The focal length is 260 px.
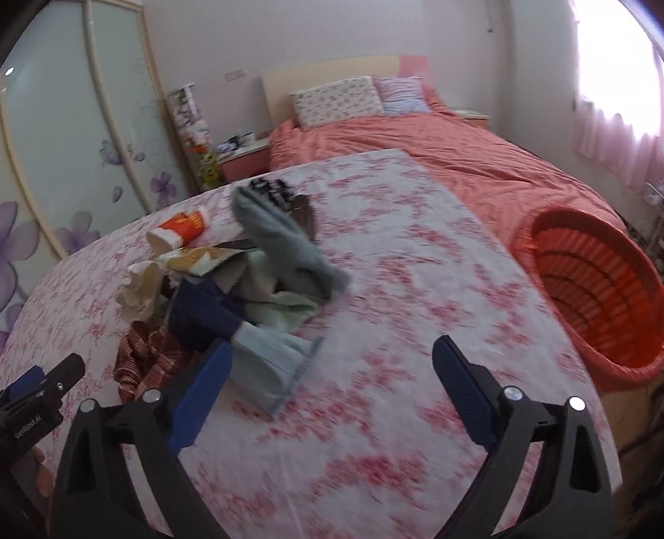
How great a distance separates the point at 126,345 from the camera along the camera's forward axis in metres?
0.167

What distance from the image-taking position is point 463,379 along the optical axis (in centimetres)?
7.9

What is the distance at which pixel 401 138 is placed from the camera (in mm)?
1359

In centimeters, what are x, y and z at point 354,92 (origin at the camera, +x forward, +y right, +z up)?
(171.6, 17.4, 139.5)

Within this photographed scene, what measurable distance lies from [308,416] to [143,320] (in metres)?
0.169

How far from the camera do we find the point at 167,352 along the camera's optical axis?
164 mm

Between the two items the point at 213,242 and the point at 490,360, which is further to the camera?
the point at 213,242

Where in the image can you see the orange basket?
(597, 292)

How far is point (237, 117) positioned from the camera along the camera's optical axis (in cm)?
187.5

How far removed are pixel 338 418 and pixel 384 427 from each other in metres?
0.029

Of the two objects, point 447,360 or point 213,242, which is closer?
point 447,360

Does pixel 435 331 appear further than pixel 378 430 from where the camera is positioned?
Yes

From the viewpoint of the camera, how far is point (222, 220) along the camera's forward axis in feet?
1.172

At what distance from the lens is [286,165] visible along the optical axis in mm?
1286

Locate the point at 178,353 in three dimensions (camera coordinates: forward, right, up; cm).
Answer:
(16.8, -11.8, -6.4)

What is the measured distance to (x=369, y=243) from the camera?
0.848 feet

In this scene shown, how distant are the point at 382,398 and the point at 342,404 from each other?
0.025 meters

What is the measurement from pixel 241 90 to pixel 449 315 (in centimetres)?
234.9
